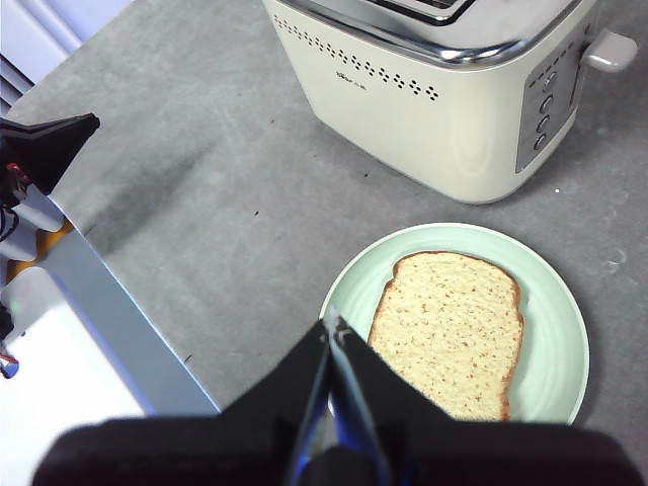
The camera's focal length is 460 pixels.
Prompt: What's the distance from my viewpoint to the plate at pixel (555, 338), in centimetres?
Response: around 34.2 cm

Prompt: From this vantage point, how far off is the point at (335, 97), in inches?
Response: around 16.2 in

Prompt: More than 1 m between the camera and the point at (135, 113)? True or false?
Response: false

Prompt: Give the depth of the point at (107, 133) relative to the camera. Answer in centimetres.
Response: around 60.9 cm

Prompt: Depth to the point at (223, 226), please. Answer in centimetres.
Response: around 48.8 cm

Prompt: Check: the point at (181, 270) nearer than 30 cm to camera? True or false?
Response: false

